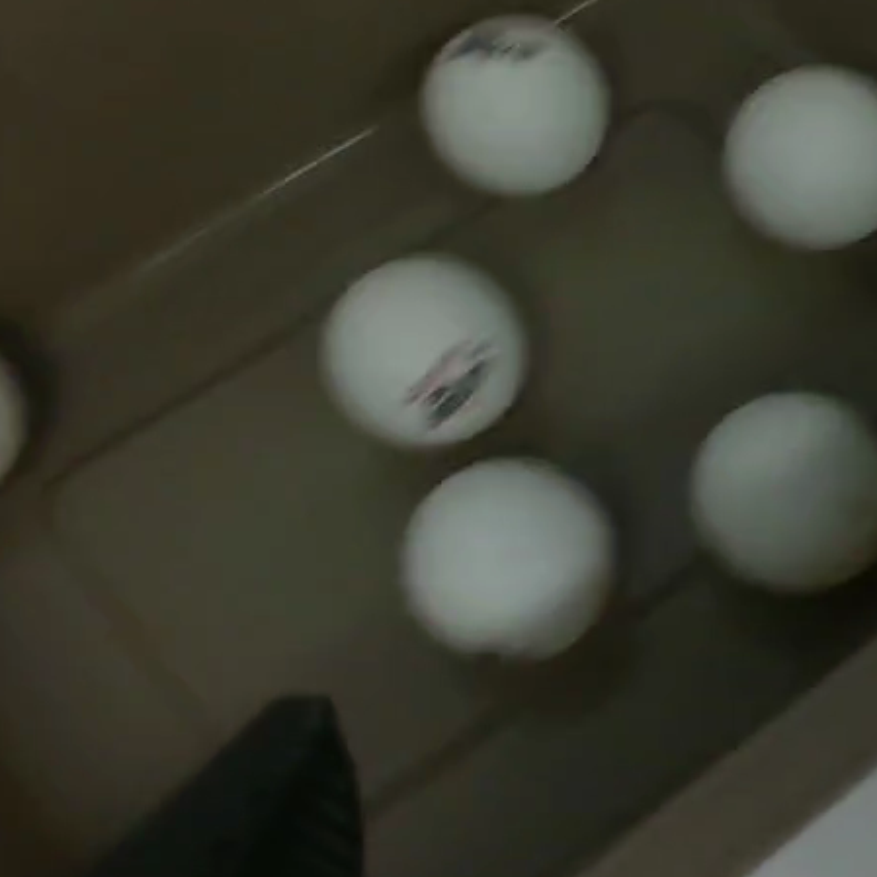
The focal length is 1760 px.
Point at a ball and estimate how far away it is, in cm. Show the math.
Position in the image: (817, 137)
Opposite edges: (818, 67), (818, 249)
Apparent span = 249 - 67 = 182 px
Actual span: about 3.8 cm
Distance from the camera = focal length * actual span / apparent span = 1760 * 3.8 / 182 = 36.7 cm
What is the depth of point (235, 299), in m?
0.379
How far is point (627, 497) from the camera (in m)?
0.360
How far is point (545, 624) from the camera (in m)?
0.321
